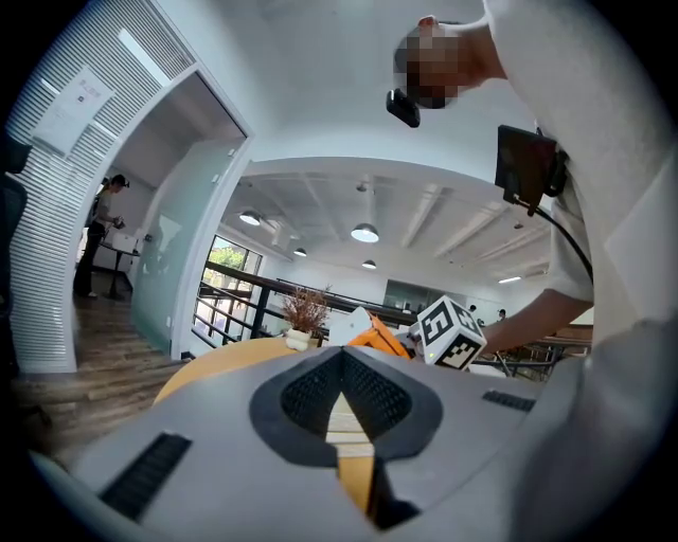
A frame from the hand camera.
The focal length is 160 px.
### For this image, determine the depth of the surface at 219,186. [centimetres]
108.1

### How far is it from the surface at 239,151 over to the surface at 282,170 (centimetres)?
44.7

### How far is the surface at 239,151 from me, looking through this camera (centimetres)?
113.7

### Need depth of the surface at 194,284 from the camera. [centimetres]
105.0

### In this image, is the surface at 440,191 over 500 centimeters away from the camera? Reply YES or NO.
NO

